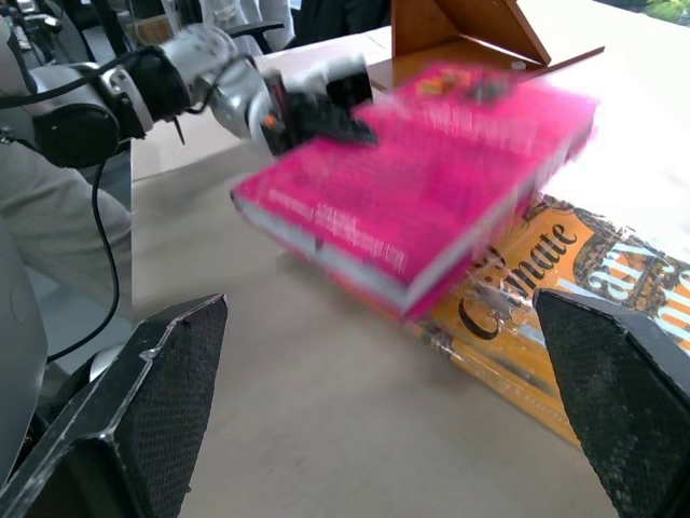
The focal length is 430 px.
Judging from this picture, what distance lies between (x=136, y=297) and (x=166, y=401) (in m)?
0.271

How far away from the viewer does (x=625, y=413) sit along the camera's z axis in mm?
70

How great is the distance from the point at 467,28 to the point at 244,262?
47.1cm

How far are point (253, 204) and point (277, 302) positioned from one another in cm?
7.4

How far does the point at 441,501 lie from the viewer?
0.629 ft

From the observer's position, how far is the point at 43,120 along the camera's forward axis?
0.298m

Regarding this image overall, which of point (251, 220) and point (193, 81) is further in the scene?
point (193, 81)

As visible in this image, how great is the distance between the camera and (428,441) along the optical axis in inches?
8.33

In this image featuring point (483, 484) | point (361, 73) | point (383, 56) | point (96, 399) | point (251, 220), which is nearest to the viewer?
point (96, 399)

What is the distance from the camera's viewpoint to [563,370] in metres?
0.089

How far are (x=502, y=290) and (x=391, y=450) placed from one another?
0.355ft

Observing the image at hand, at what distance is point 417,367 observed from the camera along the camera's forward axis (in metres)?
0.240

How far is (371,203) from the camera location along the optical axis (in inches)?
8.94

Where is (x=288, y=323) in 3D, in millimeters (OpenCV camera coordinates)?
(-33, 41, 275)

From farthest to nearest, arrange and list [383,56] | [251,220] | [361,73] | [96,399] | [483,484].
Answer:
[383,56] > [361,73] > [251,220] > [483,484] > [96,399]

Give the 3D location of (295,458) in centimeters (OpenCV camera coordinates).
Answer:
(-2.2, 10.1, 21.4)

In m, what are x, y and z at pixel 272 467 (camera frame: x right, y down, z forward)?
(-0.034, 0.104, 0.212)

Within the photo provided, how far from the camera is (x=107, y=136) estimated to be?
0.327 metres

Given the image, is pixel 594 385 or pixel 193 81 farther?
pixel 193 81

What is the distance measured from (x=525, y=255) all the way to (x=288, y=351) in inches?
6.17

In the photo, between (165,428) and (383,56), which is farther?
(383,56)

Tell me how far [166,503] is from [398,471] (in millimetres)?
160

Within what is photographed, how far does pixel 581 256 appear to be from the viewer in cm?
25.5
